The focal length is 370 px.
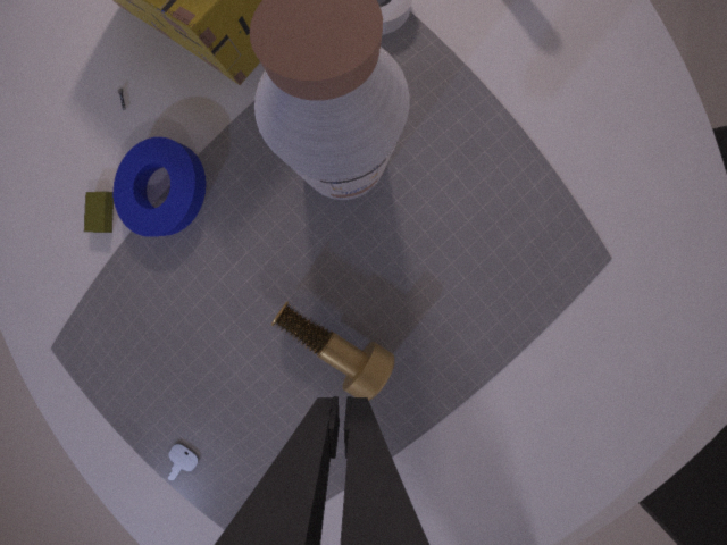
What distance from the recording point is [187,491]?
27.1 centimetres

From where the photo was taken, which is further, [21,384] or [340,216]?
[21,384]

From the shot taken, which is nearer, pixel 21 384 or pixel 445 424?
pixel 445 424

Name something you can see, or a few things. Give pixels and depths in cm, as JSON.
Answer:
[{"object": "block", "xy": [99, 211], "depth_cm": 22.9}, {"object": "bottle", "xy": [322, 69], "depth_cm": 7.0}, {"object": "key", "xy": [182, 459], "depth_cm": 26.3}, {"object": "bolt", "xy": [341, 353], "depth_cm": 22.7}]

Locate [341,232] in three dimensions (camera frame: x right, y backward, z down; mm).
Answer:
(-15, -246, -27)

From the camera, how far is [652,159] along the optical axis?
0.243 m

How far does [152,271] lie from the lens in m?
0.246

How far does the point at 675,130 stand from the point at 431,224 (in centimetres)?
26.5

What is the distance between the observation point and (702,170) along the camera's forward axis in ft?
0.800

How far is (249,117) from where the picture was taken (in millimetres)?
235

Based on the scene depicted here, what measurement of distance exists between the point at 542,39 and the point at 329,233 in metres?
0.231

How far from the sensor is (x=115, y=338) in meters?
0.252

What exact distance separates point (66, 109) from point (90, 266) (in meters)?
0.145

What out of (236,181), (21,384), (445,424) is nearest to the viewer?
(236,181)

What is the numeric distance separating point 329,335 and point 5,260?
339 millimetres

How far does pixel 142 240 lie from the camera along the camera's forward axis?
24.3cm

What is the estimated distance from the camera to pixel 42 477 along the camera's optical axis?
127.2 cm

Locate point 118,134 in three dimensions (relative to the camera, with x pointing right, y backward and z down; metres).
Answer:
(-0.194, -0.234, -0.110)
